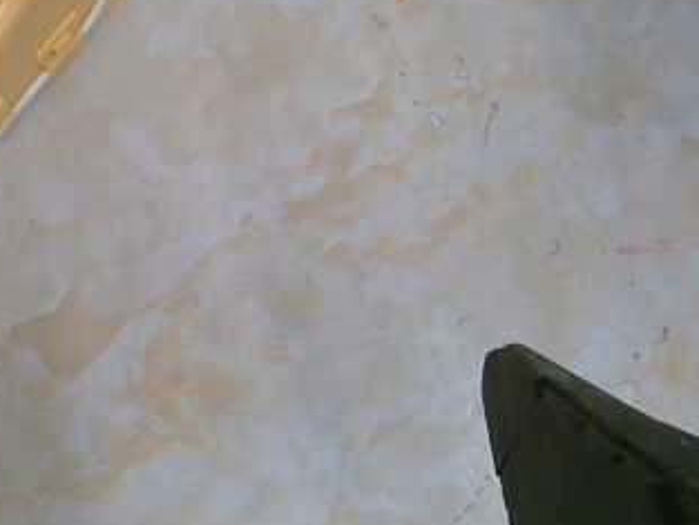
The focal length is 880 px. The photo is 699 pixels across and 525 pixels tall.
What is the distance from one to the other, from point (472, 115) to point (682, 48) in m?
0.099

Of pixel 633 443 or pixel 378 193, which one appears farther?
pixel 378 193

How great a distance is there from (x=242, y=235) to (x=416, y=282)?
0.228 ft

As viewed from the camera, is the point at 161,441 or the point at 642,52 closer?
the point at 161,441

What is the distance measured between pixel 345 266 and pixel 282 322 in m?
0.033

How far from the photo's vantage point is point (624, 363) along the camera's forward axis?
1.163 ft

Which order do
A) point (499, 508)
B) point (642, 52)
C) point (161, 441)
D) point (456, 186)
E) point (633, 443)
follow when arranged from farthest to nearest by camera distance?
1. point (642, 52)
2. point (456, 186)
3. point (499, 508)
4. point (161, 441)
5. point (633, 443)

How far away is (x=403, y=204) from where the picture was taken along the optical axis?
13.71 inches

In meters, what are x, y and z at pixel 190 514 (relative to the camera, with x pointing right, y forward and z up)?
(-0.057, 0.309, -0.091)

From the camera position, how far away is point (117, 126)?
0.330 meters

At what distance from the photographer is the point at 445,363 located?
1.114 ft

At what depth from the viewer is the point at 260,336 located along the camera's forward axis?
1.071 ft

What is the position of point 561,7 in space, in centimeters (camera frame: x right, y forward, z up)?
(8.8, 38.0, 10.7)

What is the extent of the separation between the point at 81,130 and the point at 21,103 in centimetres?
2.6

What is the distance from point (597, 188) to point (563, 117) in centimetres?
3.2

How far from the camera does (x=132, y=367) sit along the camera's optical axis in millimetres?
314

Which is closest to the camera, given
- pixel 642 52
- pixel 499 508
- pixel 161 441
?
pixel 161 441

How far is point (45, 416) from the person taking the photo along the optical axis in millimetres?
304

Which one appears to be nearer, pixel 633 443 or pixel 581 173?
pixel 633 443

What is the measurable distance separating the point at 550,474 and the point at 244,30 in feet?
0.873

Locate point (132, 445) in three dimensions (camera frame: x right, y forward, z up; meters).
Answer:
(-0.078, 0.309, -0.066)

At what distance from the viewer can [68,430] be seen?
30.5 cm

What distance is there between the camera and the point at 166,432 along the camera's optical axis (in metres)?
0.312
